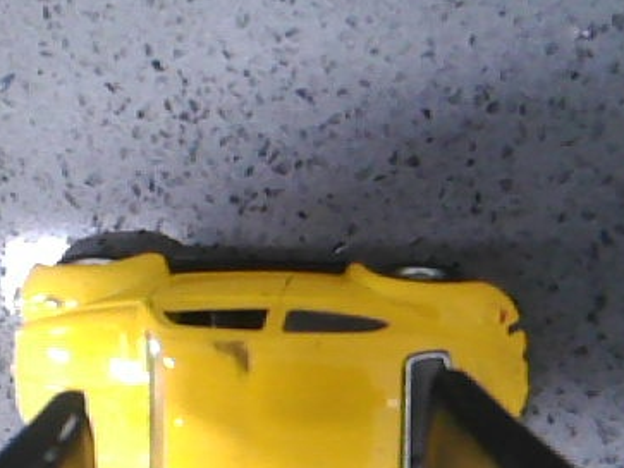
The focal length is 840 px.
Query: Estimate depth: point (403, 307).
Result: Approx. 0.159 m.
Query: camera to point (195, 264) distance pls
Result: Approx. 0.185 m.
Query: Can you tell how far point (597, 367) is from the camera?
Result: Approx. 0.181 m.
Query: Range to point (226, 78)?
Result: Approx. 0.178 m.
